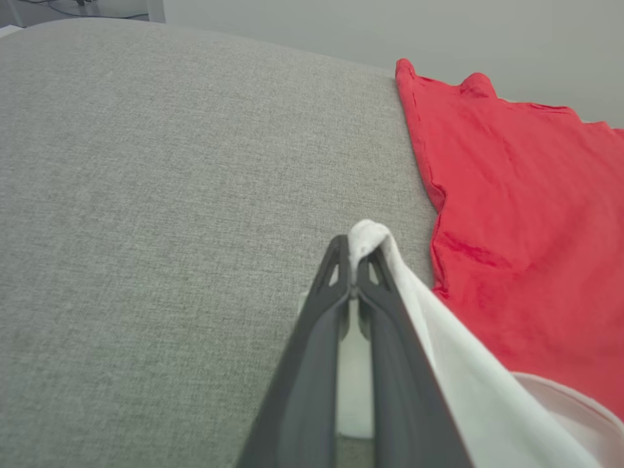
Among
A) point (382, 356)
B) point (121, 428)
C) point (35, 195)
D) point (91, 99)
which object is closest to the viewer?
point (382, 356)

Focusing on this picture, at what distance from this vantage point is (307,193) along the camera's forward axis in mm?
192

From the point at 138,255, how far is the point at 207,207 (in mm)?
41

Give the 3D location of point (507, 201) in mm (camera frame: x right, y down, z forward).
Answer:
(137, -23, 209)

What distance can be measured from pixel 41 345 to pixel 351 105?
24.5 cm

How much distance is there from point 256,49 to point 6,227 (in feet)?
0.853

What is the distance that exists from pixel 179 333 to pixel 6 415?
2.43 inches

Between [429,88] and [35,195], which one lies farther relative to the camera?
[429,88]

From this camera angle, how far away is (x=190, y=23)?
0.561 m

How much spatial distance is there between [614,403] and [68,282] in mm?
254

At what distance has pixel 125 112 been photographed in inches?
8.57

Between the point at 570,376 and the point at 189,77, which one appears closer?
the point at 570,376

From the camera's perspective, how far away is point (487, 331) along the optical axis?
14.7 cm

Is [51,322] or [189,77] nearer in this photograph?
[51,322]

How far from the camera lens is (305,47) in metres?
0.554

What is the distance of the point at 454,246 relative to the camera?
0.567 feet

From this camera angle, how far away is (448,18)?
477mm

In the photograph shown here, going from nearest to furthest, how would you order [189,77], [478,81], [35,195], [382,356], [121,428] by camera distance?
[382,356] < [121,428] < [35,195] < [189,77] < [478,81]

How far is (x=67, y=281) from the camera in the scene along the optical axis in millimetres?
146

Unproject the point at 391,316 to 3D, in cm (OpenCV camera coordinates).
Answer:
(1.8, 1.9, 7.2)

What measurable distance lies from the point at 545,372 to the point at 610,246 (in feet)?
0.417

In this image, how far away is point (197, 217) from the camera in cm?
17.3

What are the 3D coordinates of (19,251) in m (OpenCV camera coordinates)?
(-0.133, 0.008, 0.151)
